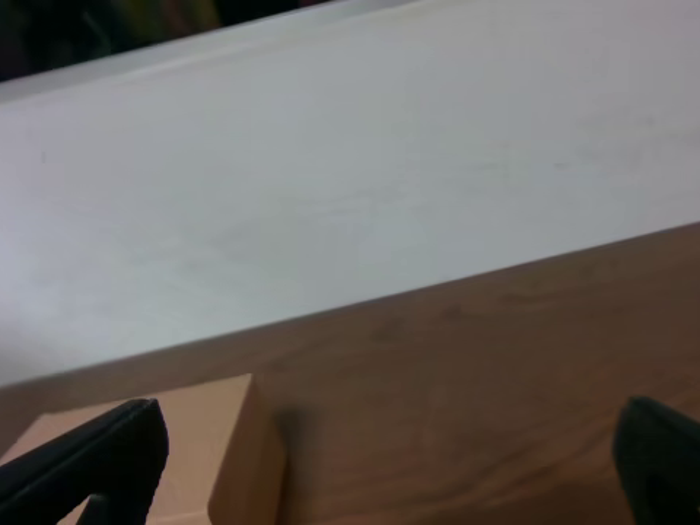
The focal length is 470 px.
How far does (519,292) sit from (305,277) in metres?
0.286

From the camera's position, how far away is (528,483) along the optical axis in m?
0.358

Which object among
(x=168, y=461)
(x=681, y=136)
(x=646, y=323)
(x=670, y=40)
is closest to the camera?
(x=168, y=461)

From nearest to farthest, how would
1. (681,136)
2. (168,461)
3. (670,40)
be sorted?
(168,461)
(670,40)
(681,136)

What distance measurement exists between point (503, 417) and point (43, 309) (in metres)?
0.606

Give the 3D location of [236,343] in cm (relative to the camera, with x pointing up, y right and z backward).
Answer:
(-11.1, -15.4, -66.4)

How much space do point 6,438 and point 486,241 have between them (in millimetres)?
652

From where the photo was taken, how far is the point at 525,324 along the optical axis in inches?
21.09

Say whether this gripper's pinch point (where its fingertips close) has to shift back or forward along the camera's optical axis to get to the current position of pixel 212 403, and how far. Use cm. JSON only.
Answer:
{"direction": "forward", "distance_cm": 29.4}

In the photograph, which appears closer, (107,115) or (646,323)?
(646,323)

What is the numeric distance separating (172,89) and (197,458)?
1.320 ft

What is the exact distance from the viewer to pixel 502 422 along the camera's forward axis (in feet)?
1.375

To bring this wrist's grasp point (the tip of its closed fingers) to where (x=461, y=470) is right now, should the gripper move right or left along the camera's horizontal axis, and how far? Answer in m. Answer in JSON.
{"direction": "right", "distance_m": 0.086}

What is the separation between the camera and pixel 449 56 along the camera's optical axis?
0.537m

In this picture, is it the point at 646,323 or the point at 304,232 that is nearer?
the point at 646,323

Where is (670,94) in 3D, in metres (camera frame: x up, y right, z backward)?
(0.212, 0.402, -0.559)

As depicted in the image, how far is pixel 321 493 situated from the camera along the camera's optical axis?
405mm

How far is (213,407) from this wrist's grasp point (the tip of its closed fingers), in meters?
0.320

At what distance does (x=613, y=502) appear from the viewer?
1.065ft

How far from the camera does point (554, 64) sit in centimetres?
54.3

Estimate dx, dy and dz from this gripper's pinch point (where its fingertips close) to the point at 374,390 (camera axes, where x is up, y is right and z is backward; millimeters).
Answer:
(-102, 19, -411)

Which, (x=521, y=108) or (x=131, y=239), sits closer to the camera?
(x=521, y=108)

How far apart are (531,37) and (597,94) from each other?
11.2 cm

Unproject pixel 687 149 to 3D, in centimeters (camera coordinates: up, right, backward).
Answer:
(15.0, 44.8, -59.0)

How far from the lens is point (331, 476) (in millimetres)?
419

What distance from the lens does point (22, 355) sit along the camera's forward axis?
27.33 inches

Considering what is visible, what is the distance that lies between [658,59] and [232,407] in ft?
2.005
